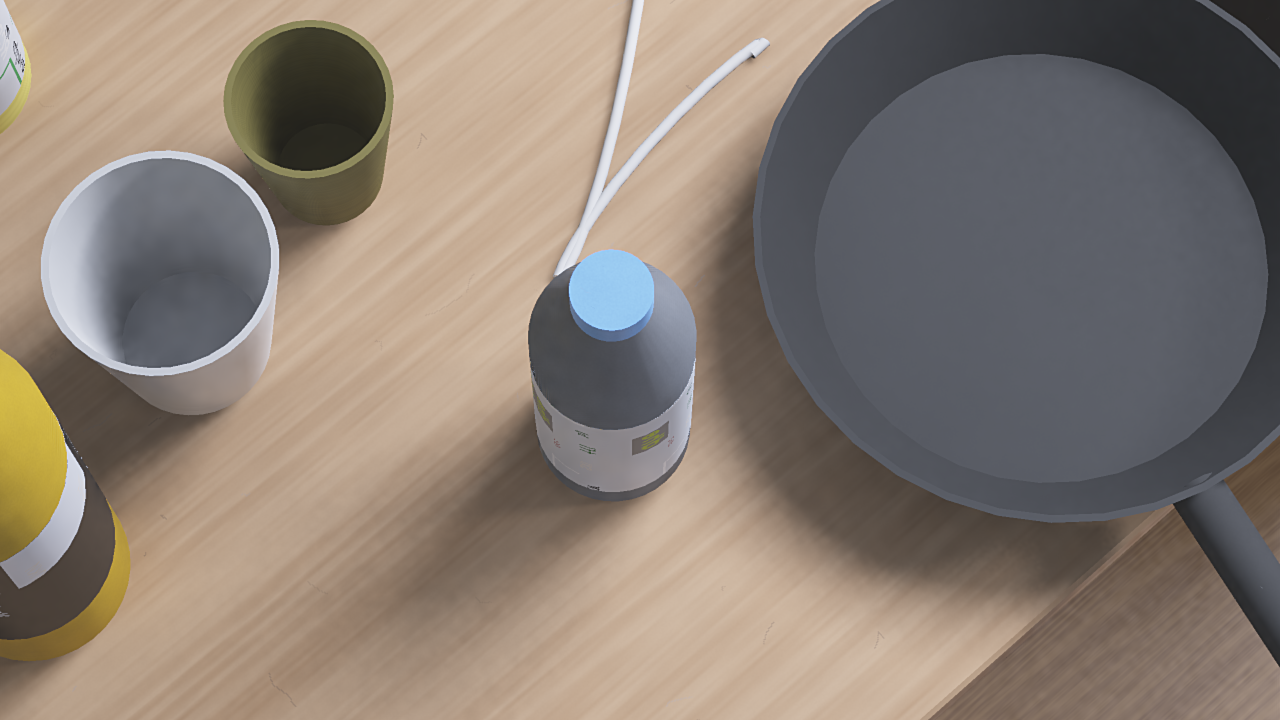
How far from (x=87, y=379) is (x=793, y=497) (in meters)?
0.290

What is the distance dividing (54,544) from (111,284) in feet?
0.531

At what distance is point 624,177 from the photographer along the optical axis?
130.9 cm

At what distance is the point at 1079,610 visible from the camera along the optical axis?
6.414 ft

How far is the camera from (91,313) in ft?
4.089

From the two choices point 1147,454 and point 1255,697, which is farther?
point 1255,697

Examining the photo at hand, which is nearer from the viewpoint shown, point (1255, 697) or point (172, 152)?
point (172, 152)

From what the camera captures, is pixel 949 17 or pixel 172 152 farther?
pixel 949 17

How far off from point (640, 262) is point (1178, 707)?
918 mm

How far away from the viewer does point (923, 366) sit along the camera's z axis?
1.285 metres

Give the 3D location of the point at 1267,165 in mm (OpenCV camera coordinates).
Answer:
(257, -80, 1298)

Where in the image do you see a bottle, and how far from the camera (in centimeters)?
(612, 375), 114.0 centimeters

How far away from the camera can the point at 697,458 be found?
1.277m

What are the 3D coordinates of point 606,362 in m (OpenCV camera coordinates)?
(-0.012, 0.001, 1.136)

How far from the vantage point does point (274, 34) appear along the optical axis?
124.3 centimetres

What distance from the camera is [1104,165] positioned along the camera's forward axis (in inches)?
51.62

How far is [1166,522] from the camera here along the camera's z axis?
1972mm

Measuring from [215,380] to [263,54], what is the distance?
0.434 ft

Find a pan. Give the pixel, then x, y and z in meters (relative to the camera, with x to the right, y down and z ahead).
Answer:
(1040, 258), at (0.164, -0.042, 1.299)
